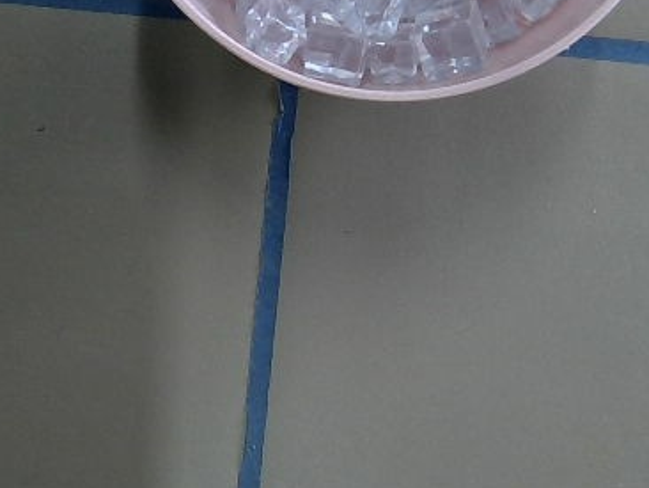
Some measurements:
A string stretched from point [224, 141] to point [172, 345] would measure 9.7 cm.
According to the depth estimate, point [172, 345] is 37.6 cm from the camera.
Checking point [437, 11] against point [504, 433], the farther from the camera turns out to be point [504, 433].
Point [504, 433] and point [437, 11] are 19.3 cm apart.
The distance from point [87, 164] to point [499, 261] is 19.4 cm.
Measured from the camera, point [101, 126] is 37.1 cm away.
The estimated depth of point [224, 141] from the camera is 37.4 cm.
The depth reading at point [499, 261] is 38.2 cm.
